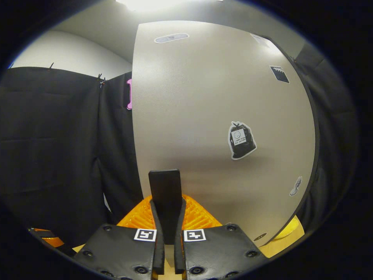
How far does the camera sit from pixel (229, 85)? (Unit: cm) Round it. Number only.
15
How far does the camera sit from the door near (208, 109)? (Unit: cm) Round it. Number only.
16
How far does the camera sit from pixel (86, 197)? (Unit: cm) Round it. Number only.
81
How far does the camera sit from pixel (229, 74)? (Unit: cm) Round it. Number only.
15
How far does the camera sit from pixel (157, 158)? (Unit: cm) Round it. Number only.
15
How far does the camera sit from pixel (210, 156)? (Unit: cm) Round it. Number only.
16
